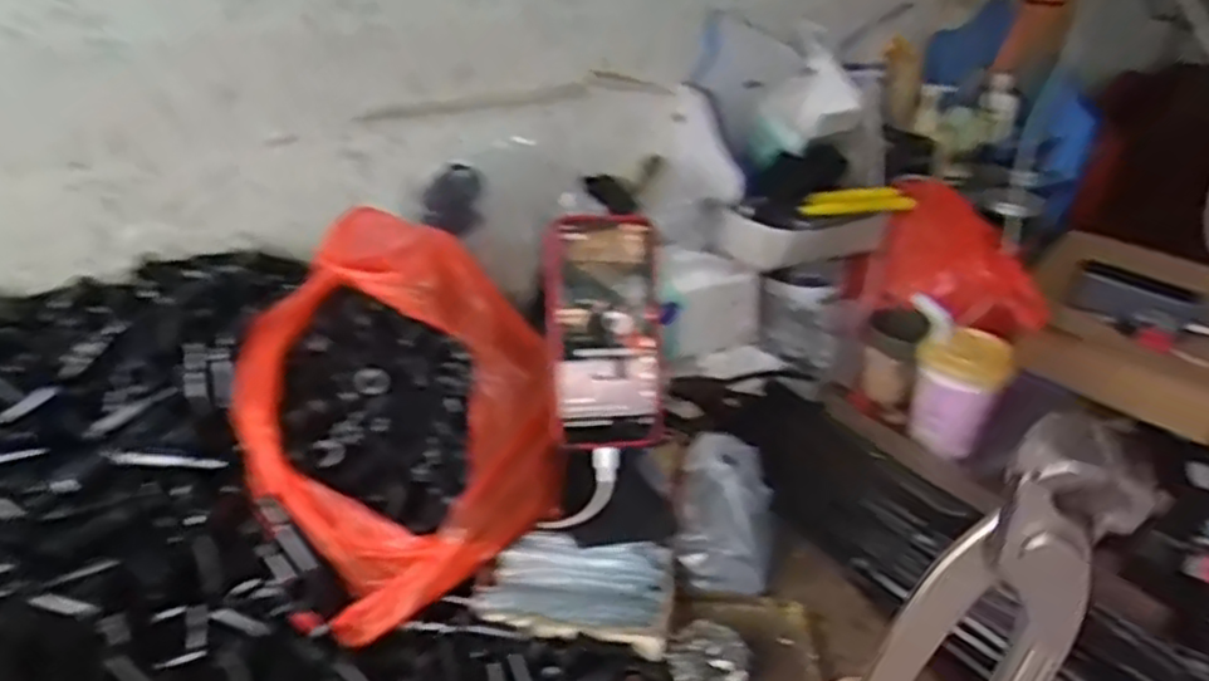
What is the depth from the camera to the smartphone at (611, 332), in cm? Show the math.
Opposite edges: (596, 214), (608, 447)
Real span across the line of sight ≈ 16.5 cm
Span in pixels = sqrt((608 - 596)^2 + (447 - 214)^2) = 233 px
Focal length ≈ 840 px
Depth = focal length * real span / span in pixels = 840 * 16.5 / 233 = 59.5 cm
